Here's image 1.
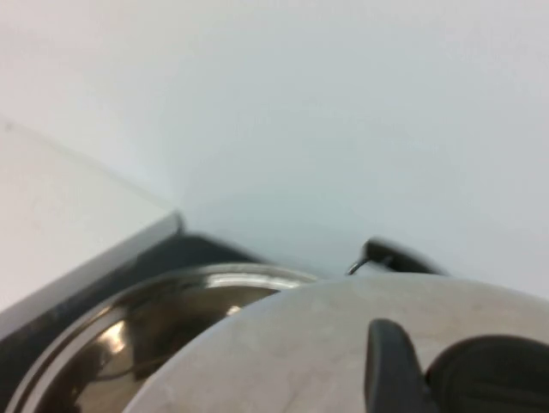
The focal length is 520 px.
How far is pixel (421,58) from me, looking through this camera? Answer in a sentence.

From the look of it, pixel (421,58) is 391 mm from the camera.

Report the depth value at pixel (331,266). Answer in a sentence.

In camera coordinates, pixel (331,266) has a depth of 570 mm.

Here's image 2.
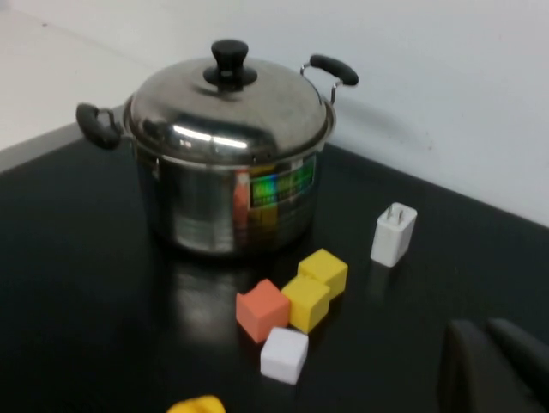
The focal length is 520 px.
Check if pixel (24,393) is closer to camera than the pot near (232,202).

yes

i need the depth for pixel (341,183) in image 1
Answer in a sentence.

From the lens, pixel (341,183) in image 1 is about 503 mm away.

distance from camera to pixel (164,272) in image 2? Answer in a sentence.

The camera is separated from pixel (164,272) in image 2 by 546 mm.

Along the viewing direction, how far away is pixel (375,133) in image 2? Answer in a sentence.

Pixel (375,133) in image 2 has a depth from the camera of 766 mm.

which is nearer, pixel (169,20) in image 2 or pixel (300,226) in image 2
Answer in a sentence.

Of pixel (169,20) in image 2 and pixel (300,226) in image 2, the camera is closer to pixel (300,226) in image 2.

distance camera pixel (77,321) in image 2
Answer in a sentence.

Seen from the camera, pixel (77,321) in image 2 lies at a depth of 489 mm.

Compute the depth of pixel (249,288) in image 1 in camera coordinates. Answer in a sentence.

From the look of it, pixel (249,288) in image 1 is 405 mm from the camera.

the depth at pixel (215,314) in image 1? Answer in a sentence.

From where the picture was taken, pixel (215,314) in image 1 is about 401 mm away.

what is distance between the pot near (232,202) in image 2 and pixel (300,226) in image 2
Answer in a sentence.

From the pot near (232,202) in image 2 to pixel (300,226) in image 2 it is 106 mm.

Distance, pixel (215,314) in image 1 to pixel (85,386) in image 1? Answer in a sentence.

distance from pixel (215,314) in image 1 to pixel (85,386) in image 1 is roughly 105 mm

